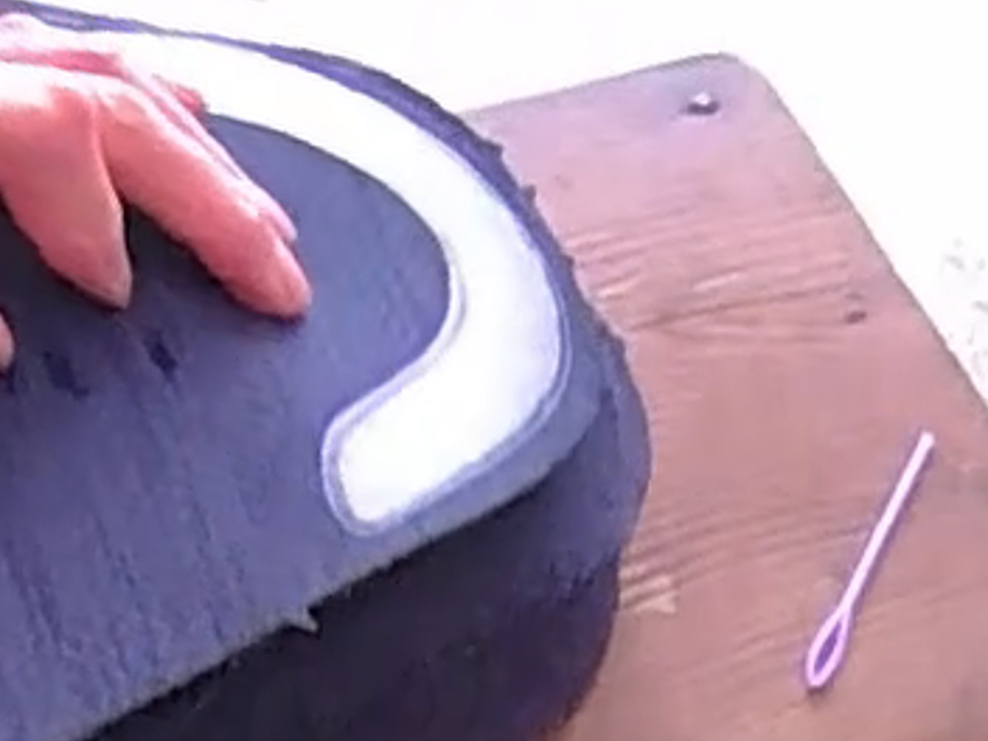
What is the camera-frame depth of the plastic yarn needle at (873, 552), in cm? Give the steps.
Edges: (934, 434), (805, 691)
Real size across the line of sight ≈ 7.1 cm
Size in the image = √((934 − 805)² + (691 − 434)²) = 288 px
Focal length ≈ 1770 px
Depth = focal length × real size ÷ size in the image = 1770 × 7.1 ÷ 288 = 43.6 cm
